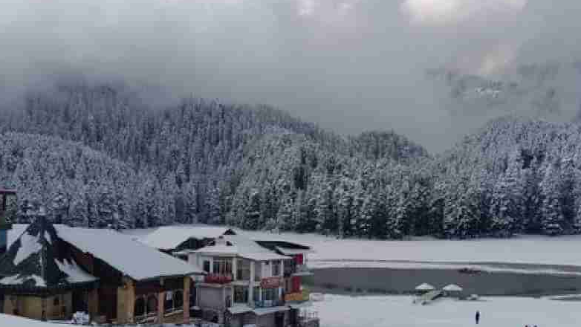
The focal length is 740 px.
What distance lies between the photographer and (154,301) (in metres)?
42.8

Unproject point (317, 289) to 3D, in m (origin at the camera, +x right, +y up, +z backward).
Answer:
(2.84, -13.20, -77.16)

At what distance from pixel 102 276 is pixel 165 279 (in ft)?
11.6

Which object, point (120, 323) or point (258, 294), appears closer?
point (120, 323)

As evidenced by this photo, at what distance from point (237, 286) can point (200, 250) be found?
11.0 feet

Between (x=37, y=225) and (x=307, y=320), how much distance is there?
18.4 metres

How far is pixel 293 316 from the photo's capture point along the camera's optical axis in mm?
49332

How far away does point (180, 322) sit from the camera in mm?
43651

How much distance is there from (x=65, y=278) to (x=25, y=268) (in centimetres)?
210

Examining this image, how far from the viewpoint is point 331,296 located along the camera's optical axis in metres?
68.3

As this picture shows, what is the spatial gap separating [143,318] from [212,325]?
4.61m

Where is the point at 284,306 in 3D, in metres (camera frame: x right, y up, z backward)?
(-0.37, -9.44, -48.61)

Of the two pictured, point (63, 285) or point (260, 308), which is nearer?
point (63, 285)

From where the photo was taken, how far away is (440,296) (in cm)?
6961

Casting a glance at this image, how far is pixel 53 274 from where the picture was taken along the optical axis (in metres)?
39.7

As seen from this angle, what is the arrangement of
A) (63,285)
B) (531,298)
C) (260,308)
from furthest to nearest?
(531,298), (260,308), (63,285)

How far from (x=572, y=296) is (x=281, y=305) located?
36537 mm

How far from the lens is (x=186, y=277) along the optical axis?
147 ft

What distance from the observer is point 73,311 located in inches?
1630

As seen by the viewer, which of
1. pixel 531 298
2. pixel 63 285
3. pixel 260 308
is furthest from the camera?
pixel 531 298

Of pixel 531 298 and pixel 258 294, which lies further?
pixel 531 298

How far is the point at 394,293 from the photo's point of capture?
74588 millimetres

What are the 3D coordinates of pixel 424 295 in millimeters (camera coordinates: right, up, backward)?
(12453, -12248, -67906)
